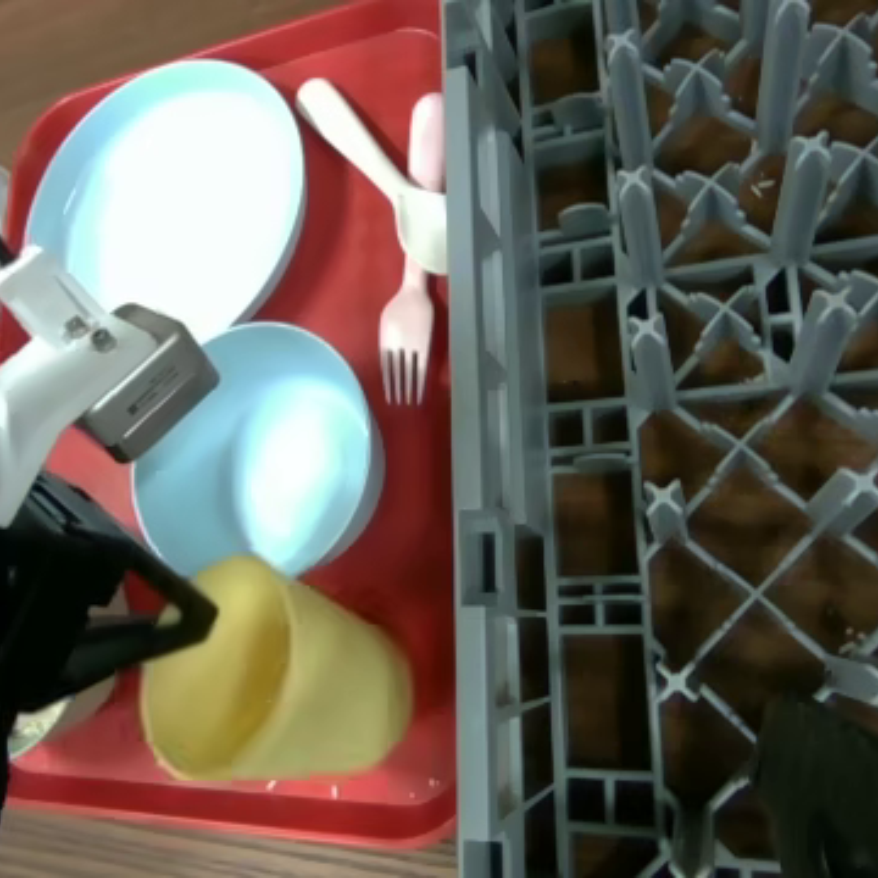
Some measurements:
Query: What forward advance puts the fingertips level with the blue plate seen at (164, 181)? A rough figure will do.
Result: Roughly 0.40 m.
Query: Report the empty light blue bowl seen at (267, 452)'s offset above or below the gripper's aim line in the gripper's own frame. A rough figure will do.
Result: It's 0.10 m down.
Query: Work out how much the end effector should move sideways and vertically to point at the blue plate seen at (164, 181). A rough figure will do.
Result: It needs 0.13 m left and 0.02 m up.
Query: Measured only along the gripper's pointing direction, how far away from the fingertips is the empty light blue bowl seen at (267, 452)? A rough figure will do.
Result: That'd be 0.28 m.
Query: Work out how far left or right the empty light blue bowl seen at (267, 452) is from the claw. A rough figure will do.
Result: Just about 0.06 m left.
